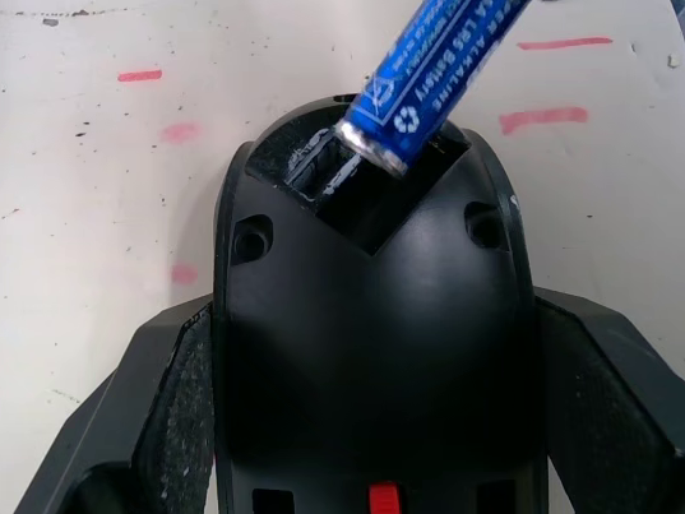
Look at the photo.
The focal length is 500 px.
what depth is point (281, 406) at
Answer: about 7.6 centimeters
What distance separates point (681, 38) from the camera?
Answer: about 12.4 centimeters
What depth does the camera see point (236, 249) at?
Answer: about 8.2 centimeters
Need the farther of point (193, 381) and point (666, 287) from the camera.
Answer: point (666, 287)
point (140, 132) further than 30 centimeters from cam
Reply YES or NO.
Answer: NO
distance from point (140, 132) to point (236, 249)?
Answer: about 5.6 centimeters
Can you estimate how far point (281, 406) is from point (193, 381)?
Answer: about 1.4 centimeters
